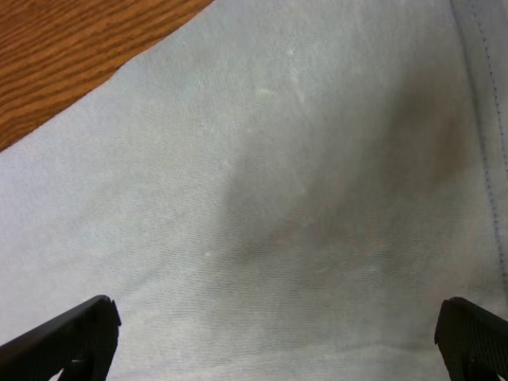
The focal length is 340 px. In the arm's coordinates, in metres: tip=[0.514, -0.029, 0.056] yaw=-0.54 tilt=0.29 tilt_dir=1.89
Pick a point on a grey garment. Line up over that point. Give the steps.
Grey garment: pixel (297, 183)
Spot straight below the gripper: (307, 237)
Gap right in the picture ≈ -0.005 m
Gap up in the picture ≈ 0.024 m
Picture right, in the arm's axes = (cos(yaw), sin(yaw)) = (cos(-0.54), sin(-0.54)) = (0.858, -0.514)
Picture up, in the arm's axes = (-sin(yaw), cos(yaw)) = (0.514, 0.858)
Move = gap right × picture right + gap up × picture up = -0.005 × (0.858, -0.514) + 0.024 × (0.514, 0.858) = (0.008, 0.023) m
Target = tip + move = (0.514, -0.029) + (0.008, 0.023) = (0.522, -0.006) m
Distance to move = √(0.008² + 0.023²) = 0.024 m
Lined up to begin with (within 0.02 m)? 0.024 ≥ 0.02, so no
